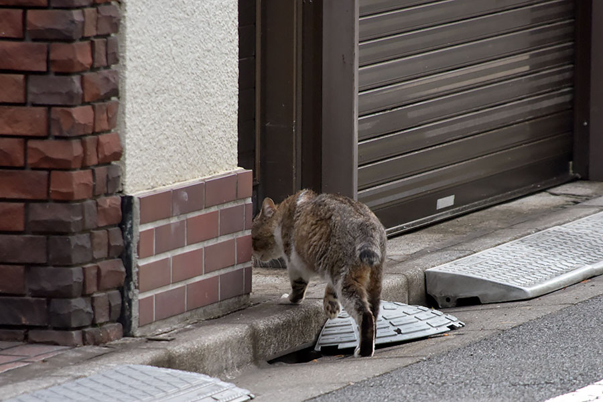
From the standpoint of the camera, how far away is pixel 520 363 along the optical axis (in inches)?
407

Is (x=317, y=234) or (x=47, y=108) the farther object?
(x=317, y=234)

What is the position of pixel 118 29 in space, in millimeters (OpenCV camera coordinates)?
(-843, -793, 9992)

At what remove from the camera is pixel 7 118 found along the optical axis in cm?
970

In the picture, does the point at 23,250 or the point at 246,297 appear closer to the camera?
the point at 23,250

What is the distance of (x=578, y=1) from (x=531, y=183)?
184 centimetres

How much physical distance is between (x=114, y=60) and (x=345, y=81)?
453 cm

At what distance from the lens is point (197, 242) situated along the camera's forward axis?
36.4 ft

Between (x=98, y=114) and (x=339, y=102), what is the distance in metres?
4.70

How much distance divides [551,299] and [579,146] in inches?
294

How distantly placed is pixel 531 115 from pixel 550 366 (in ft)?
30.6

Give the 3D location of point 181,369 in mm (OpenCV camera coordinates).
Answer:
(-555, 782, 10047)

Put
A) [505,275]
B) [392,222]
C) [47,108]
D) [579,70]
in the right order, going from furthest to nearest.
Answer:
[579,70]
[392,222]
[505,275]
[47,108]

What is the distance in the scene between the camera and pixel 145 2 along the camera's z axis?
33.4 feet

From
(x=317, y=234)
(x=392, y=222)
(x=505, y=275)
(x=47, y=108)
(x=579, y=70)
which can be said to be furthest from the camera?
(x=579, y=70)

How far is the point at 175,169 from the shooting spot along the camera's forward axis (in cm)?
1084

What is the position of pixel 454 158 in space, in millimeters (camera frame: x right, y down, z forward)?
(1239, -344, 17516)

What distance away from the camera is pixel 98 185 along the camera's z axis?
9.92 metres

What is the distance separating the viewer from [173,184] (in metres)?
10.8

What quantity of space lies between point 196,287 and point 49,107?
179cm

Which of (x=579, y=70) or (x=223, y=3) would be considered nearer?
(x=223, y=3)

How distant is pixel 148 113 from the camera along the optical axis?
408 inches

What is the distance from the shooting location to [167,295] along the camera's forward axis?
10.7 meters
